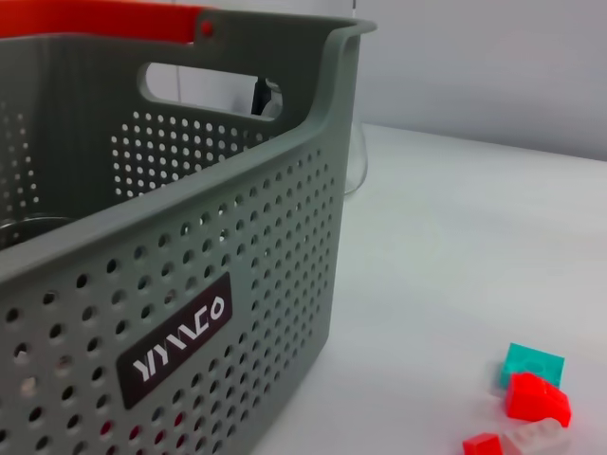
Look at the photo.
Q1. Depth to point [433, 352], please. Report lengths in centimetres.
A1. 36.7 centimetres

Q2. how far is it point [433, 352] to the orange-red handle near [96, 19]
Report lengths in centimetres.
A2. 31.3 centimetres

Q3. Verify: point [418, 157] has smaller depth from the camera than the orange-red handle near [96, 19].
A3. no

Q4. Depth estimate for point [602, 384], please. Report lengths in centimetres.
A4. 34.3 centimetres

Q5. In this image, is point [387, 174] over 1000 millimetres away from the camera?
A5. no

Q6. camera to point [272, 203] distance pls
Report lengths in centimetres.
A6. 23.6 centimetres

